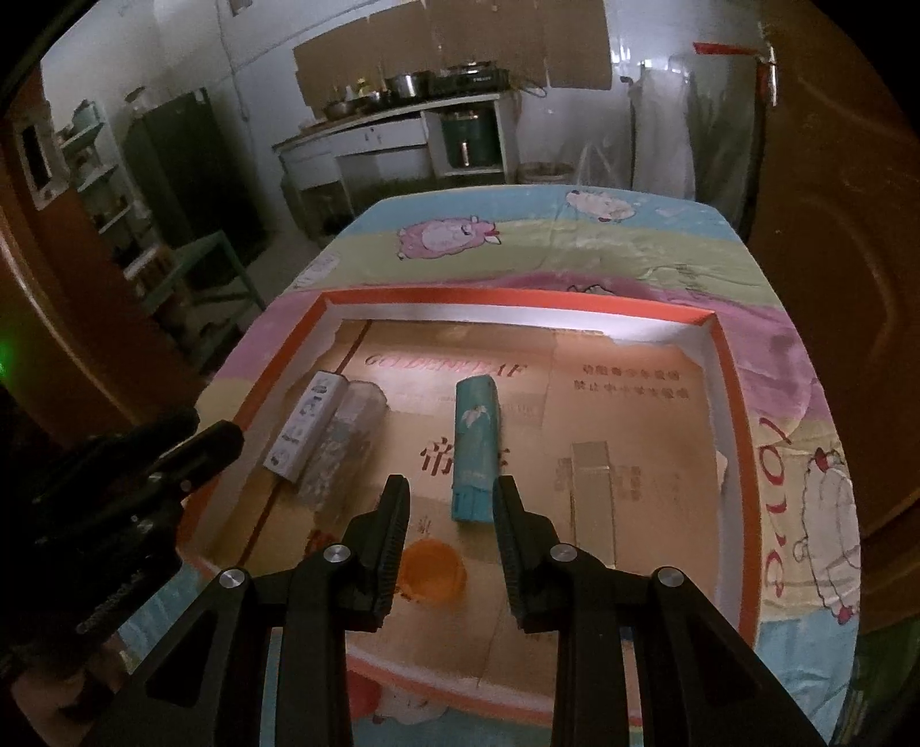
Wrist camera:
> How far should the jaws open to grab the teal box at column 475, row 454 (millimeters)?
Approx. 23 millimeters
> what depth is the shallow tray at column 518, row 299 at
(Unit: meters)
Approx. 0.229 meters
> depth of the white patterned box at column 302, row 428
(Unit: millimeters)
Approx. 207 millimeters
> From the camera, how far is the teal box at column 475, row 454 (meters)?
Approx. 0.172 meters
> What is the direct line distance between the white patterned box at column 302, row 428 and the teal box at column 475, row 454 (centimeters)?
Approx. 11.0 centimeters
